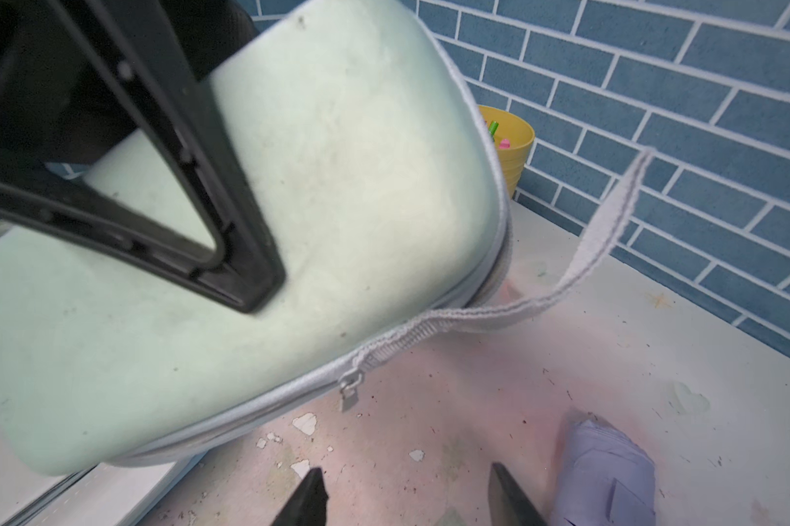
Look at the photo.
**Question:** Which edge should a side-to-side scan start from, left or right, if the lilac umbrella at pixel <605, 493> is meant to come ahead of the mint zippered sleeve at pixel <279, 215>?
**Answer:** right

**Question:** Suppose the picture is reflected across a vertical line. Would the lilac umbrella at pixel <605, 493> then sit to the left or right of the mint zippered sleeve at pixel <279, 215>?
**Answer:** left

